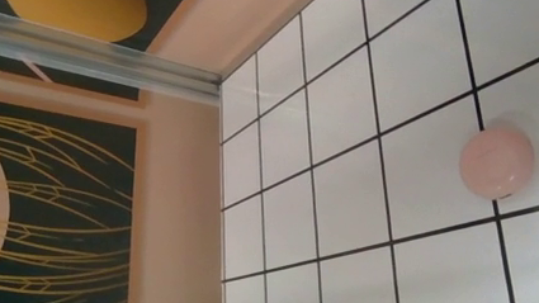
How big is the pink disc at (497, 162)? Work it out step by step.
Physical size: about 4.8 cm
Opposite edges: (482, 131), (513, 193)
Size in the image = sqrt((513 - 482)^2 + (193 - 131)^2) = 69 px
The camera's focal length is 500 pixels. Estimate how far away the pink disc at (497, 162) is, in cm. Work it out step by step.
Distance from the camera = focal length * physical size / size in the image = 500 * 4.8 / 69 = 34.8 cm
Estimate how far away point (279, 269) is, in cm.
57.3
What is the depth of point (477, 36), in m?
0.384
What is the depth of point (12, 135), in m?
0.663
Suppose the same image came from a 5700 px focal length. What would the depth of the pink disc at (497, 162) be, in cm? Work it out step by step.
Distance from the camera = focal length * physical size / size in the image = 5700 * 4.8 / 69 = 396.5 cm
